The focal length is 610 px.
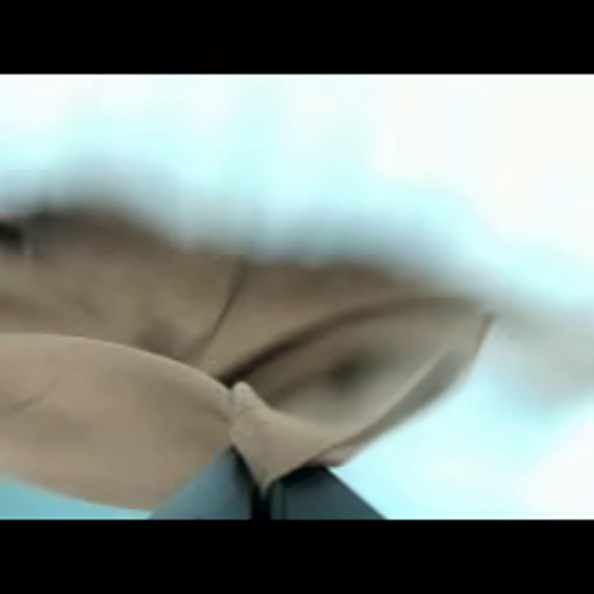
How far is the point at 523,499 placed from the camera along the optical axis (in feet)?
1.456

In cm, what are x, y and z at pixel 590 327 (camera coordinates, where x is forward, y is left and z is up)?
(45.6, -24.8, 0.3)

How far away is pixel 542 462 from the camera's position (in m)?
0.446

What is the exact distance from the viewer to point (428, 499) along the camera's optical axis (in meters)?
0.455

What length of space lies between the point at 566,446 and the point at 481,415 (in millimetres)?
62

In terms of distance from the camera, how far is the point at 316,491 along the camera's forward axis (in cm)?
14.4

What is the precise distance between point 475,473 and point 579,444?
0.250 feet

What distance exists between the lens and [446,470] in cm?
45.5

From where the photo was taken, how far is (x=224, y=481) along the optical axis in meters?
0.151

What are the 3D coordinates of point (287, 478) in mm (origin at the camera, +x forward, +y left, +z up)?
(154, -8, -38)

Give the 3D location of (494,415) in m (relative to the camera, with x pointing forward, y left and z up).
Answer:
(0.456, -0.177, -0.063)

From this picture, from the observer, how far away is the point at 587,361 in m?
0.453

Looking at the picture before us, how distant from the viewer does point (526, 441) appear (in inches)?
17.71

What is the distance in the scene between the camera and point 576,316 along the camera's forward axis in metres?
0.458

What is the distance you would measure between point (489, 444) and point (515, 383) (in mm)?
50
